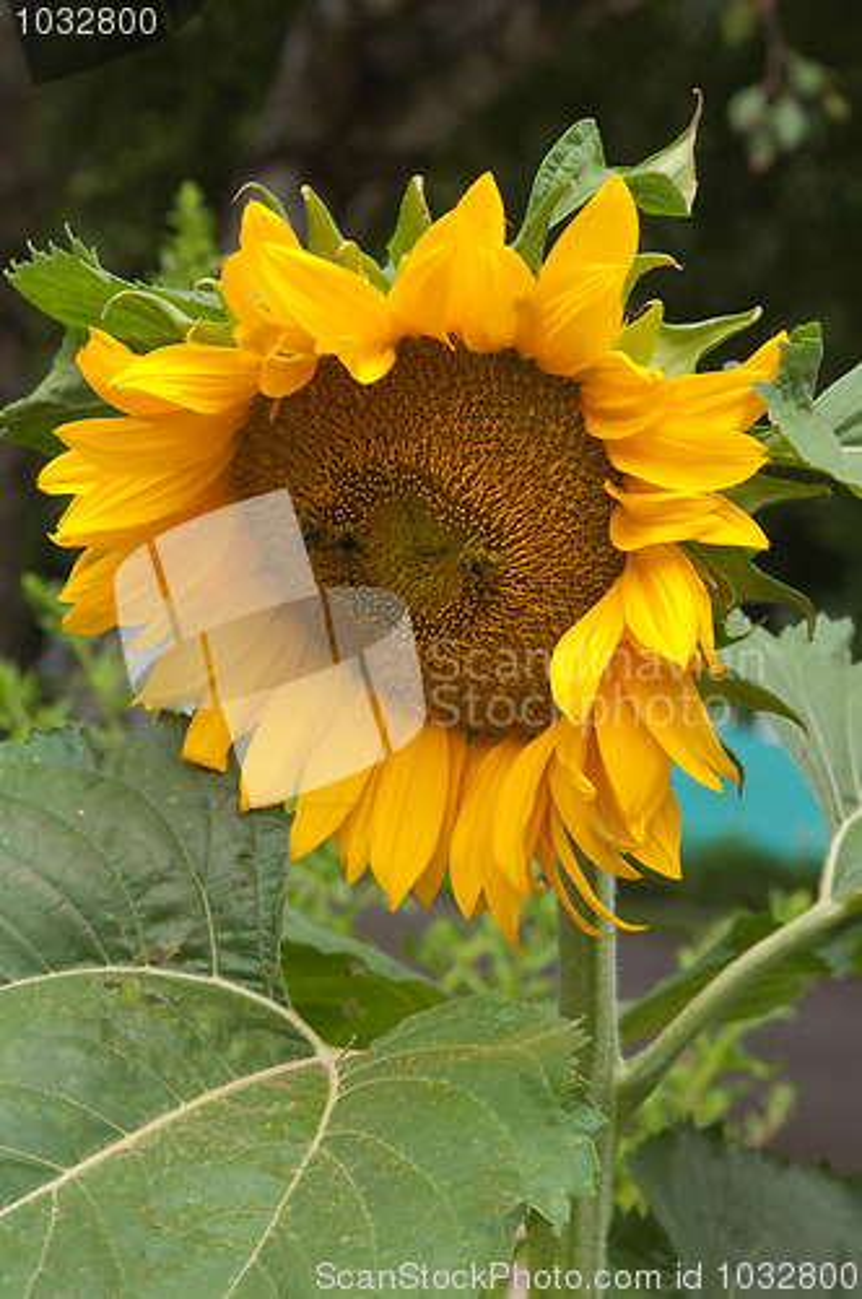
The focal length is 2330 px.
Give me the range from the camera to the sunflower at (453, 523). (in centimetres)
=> 79.2 centimetres
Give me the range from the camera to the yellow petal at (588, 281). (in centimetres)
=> 71.2 centimetres
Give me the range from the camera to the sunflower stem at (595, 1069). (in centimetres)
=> 80.4 centimetres
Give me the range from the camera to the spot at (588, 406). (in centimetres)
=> 75.0 centimetres
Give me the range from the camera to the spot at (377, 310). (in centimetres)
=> 72.7 centimetres
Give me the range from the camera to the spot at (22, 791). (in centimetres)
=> 78.1 centimetres
